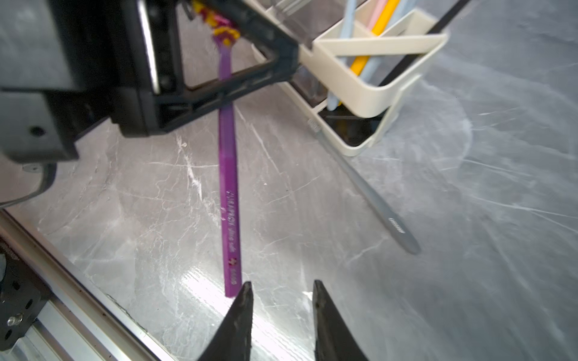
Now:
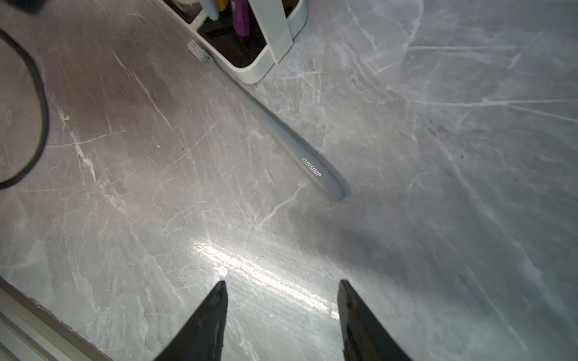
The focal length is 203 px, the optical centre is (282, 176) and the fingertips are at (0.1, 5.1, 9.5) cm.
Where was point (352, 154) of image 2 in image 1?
[423, 222]
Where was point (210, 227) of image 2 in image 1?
[304, 257]
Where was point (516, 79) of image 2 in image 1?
[533, 195]
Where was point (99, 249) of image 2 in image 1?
[193, 258]
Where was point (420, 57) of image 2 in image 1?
[470, 167]
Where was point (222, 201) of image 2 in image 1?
[316, 237]
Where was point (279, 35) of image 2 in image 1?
[381, 131]
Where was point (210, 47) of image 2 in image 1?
[326, 126]
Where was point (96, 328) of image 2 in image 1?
[175, 334]
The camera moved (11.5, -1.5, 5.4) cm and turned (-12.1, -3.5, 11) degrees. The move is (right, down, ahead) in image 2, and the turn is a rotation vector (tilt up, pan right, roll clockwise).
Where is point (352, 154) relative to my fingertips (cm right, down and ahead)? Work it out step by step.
Match in image 1: (423, 222)
Lens distortion: small
With the camera's turn undone = (423, 222) rotated by (12.1, 3.5, -11) degrees = (443, 150)
Shift in x = 443 - 352 = 91 px
Pixels from centre = 443 - 282 = 161 px
Depth = (focal length · move right - pixels from centre · move ahead) / shift = (203 · 11.5 - 161 · 5.4) / 91 = (2334.5 - 869.4) / 91 = 1465.1 / 91 = 16.1 cm
Right of the camera = (x - centre x) · depth / focal length = (352 - 282) · 16.1 / 203 = 5.6 cm
Down from the camera = (y - centre y) · depth / focal length = (154 - 176) · 16.1 / 203 = -1.7 cm
Offset = (right, down, depth) - fingertips = (5.6, -1.7, 16.1) - (0.1, 5.1, 9.5) = (5.5, -6.8, 6.6) cm
If I closed now, would that point be between the fingertips? no
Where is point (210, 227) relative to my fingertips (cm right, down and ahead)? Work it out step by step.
Match in image 1: (304, 257)
Lens distortion: small
With the camera's turn undone = (304, 257) rotated by (12.1, 3.5, -11) degrees = (325, 205)
Shift in x = 325 - 210 = 115 px
Pixels from centre = 325 - 282 = 43 px
Depth = (focal length · move right - pixels from centre · move ahead) / shift = (203 · 11.5 - 43 · 5.4) / 115 = (2334.5 - 232.2) / 115 = 2102.3 / 115 = 18.3 cm
Right of the camera ≈ -6.5 cm
Down from the camera ≈ 4.3 cm
Offset = (right, down, depth) - fingertips = (-6.5, 4.3, 18.3) - (0.1, 5.1, 9.5) = (-6.6, -0.8, 8.8) cm
If I closed now, would that point be between the fingertips? no
